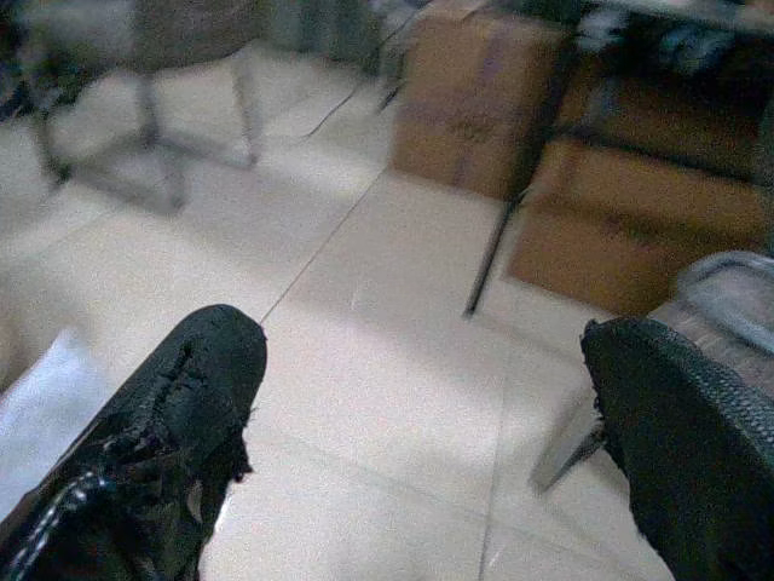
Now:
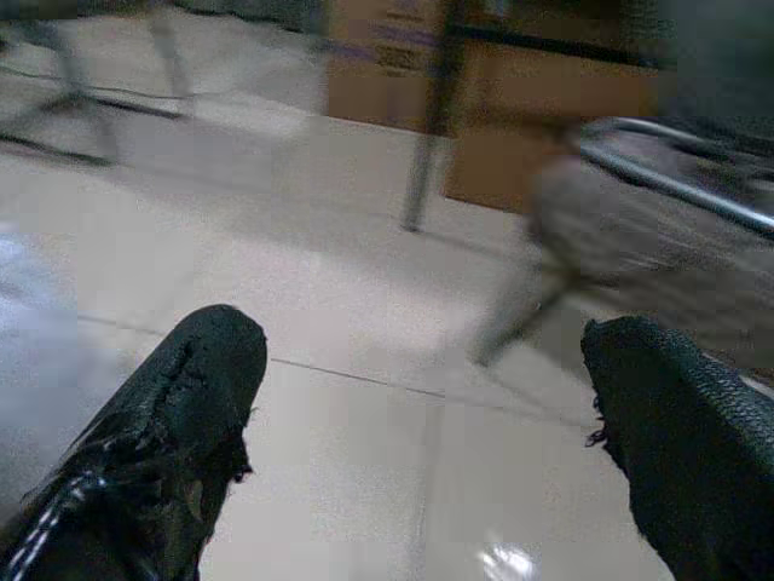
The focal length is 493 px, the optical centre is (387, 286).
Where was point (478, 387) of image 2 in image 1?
[535, 519]
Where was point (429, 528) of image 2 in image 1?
out of view
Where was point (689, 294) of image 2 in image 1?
out of view
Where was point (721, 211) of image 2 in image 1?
out of view
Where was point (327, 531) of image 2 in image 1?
out of view
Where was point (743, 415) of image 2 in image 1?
on the gripper
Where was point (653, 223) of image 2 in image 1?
out of view
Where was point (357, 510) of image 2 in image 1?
out of view
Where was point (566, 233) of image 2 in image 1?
hidden
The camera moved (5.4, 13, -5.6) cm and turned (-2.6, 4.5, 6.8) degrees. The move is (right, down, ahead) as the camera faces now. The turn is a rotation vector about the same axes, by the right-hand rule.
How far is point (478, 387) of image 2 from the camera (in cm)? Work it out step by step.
Same point in image 1: (535, 519)
Lens distortion: small
Corrected for the turn = (535, 519) rotated by (2.6, -4.5, -6.8) degrees = (515, 472)
Shift in y = 472 - 387 = 85 px
Pixels from centre = 472 - 286 = 186 px
Depth = (focal length · move down - pixels from centre · move ahead) / shift = (493 · 13 - 186 · (-5.6)) / 85 = (6409 - (-1041.6)) / 85 = 7450.6 / 85 = 87.7 cm
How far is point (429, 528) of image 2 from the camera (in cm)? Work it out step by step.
Same point in image 1: out of view, so can't triangulate
Estimated depth ≈ 68.2 cm
